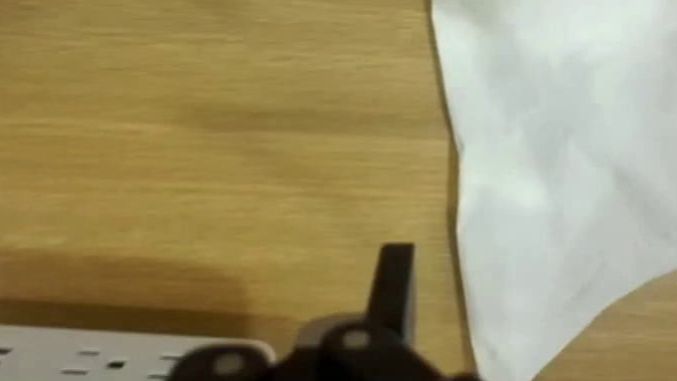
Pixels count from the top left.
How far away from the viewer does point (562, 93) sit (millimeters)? 295 millimeters
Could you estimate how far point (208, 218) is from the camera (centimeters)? 33.3 centimeters
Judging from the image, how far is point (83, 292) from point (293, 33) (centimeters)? 15.3 centimeters
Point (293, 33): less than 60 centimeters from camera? yes
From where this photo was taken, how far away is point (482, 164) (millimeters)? 306 millimeters
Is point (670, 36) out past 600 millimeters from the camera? no
